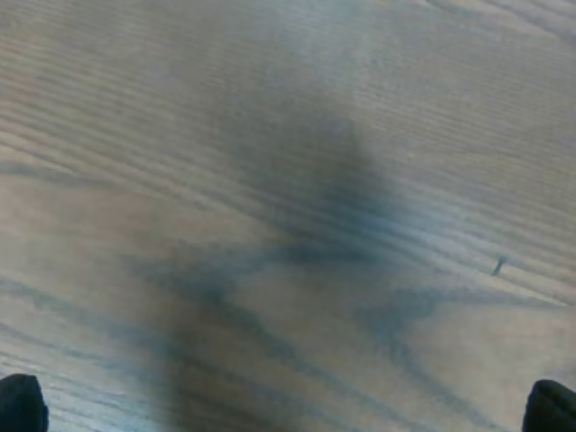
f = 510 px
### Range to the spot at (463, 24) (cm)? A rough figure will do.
34cm

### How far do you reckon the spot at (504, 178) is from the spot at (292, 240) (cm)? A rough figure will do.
13cm

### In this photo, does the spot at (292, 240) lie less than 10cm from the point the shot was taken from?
no

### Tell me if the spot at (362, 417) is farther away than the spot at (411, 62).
no

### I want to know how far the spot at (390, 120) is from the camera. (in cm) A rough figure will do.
30cm

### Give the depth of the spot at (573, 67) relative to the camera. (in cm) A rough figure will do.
33cm

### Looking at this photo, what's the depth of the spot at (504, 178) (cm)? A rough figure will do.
30cm

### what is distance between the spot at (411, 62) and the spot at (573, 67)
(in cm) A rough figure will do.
11cm

